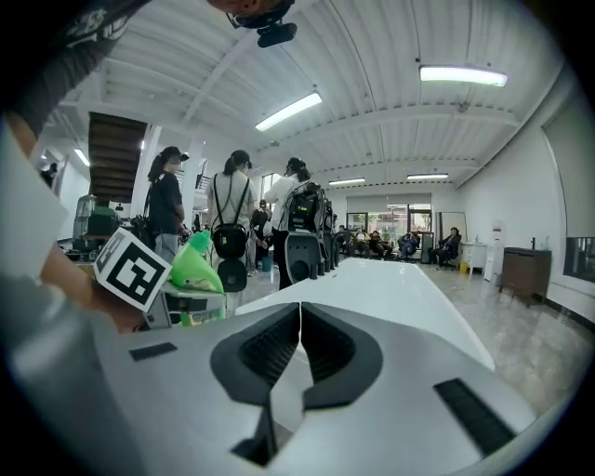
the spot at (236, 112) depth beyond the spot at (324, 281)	1.09 m.
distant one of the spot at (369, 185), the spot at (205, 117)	The spot at (369, 185).
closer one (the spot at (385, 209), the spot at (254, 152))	The spot at (254, 152).
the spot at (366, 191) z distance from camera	4.64 m.
